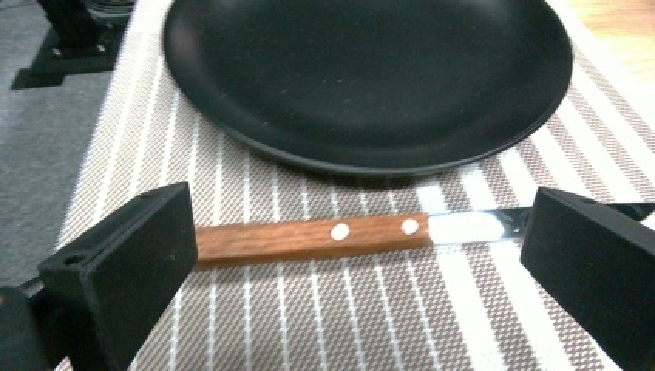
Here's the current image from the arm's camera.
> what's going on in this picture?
a gripper's two black jaws are open around a wooden-handled utensil lying on a striped mat, with a dark round dish just behind it.
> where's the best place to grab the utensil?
by the wooden handle
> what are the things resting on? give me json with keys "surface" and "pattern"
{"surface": "woven mat or cloth", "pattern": "striped"}
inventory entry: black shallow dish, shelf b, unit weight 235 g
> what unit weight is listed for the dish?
the listed unit weight is 235 g.
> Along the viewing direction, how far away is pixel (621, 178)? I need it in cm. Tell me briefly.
Maybe 15.9 centimetres.
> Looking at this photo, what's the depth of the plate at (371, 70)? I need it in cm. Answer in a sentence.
The camera is 19.0 centimetres from the plate at (371, 70).
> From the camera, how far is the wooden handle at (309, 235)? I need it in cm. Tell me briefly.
Roughly 12.9 centimetres from the viewpoint.
